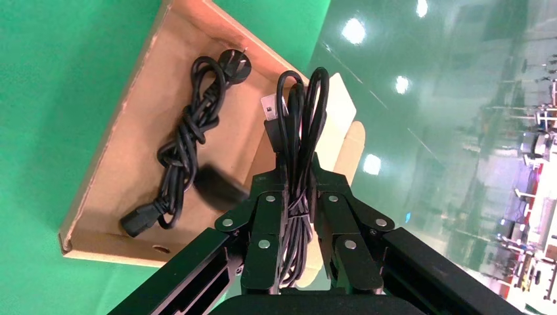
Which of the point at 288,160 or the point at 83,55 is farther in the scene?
the point at 83,55

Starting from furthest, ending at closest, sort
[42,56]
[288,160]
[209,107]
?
[209,107] → [42,56] → [288,160]

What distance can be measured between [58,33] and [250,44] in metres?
0.165

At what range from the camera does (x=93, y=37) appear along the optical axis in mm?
243

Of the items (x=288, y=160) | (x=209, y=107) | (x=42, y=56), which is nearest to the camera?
(x=288, y=160)

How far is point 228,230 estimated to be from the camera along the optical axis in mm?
98

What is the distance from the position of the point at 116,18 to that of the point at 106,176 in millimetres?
142

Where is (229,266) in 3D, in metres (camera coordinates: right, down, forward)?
(-0.017, 0.036, 0.098)

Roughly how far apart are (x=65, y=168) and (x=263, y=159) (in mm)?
199

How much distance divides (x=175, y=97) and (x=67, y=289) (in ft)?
0.674

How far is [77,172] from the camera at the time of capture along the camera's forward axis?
25.1 cm

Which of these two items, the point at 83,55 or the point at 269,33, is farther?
the point at 269,33

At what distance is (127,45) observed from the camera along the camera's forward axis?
261 millimetres

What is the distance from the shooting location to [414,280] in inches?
3.37

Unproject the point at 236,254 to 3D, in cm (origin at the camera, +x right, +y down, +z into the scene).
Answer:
(-1.5, 3.3, 10.1)

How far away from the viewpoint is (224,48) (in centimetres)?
31.8

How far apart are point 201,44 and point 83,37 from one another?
0.106 m

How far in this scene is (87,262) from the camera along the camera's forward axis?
26.7 cm

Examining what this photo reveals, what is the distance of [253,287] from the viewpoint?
0.074 metres

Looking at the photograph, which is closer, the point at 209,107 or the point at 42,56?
the point at 42,56

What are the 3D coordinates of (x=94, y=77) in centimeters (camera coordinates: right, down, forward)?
(-16.2, -7.3, 24.9)

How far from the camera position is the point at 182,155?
11.55 inches

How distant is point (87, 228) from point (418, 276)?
0.280 meters
